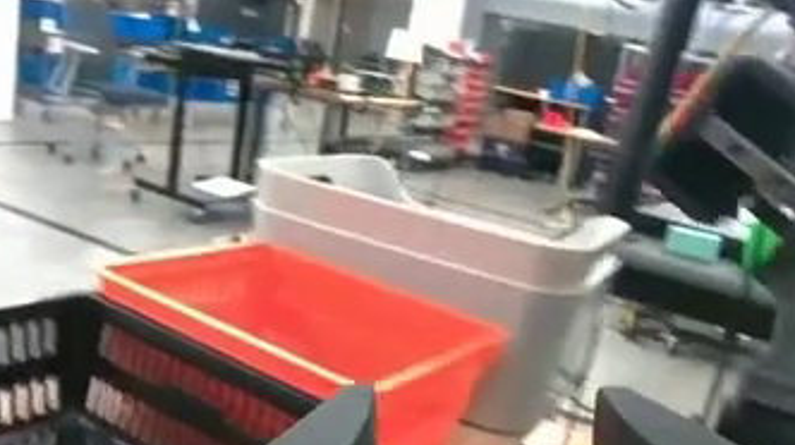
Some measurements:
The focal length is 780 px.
If the wrist turned the camera toward the black basket seen at column 41, row 419, would it be turning left or right? left
Sweeping your eyes across from the right edge, would the black basket seen at column 41, row 419 be seen before or after the midpoint? after
